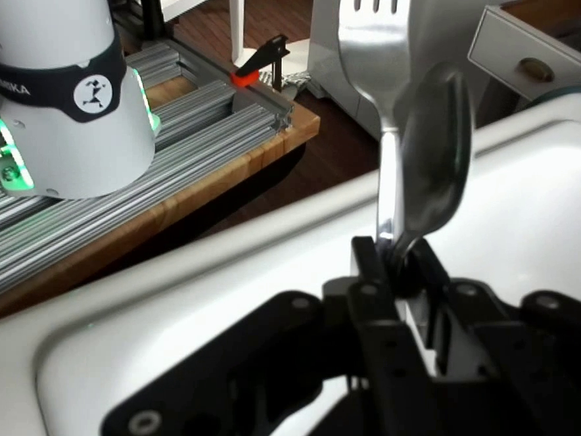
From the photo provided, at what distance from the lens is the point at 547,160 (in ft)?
1.763

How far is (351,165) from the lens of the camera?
1938 millimetres

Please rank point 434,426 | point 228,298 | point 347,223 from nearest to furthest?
point 434,426
point 228,298
point 347,223

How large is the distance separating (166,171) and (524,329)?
1.695 feet

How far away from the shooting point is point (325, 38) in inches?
80.38

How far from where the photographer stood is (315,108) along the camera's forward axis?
217.9 centimetres

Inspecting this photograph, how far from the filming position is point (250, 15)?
2.638m

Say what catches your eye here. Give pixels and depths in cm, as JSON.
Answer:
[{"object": "silver spoon", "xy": [436, 149], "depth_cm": 14.5}, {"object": "silver fork", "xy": [375, 54], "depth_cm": 18.3}]

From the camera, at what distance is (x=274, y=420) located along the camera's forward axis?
0.372 ft

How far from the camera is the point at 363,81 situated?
0.182 m

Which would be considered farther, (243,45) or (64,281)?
(243,45)

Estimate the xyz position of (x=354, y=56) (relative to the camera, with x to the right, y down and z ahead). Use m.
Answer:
(0.025, -0.062, 0.184)

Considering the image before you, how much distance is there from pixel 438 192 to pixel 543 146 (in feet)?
1.528

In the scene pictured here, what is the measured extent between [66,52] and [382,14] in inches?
13.10

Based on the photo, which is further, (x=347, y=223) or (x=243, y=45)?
(x=243, y=45)

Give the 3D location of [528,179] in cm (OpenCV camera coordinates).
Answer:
(26.9, -4.3, 54.0)

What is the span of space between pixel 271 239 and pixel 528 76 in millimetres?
777

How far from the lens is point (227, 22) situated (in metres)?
2.576
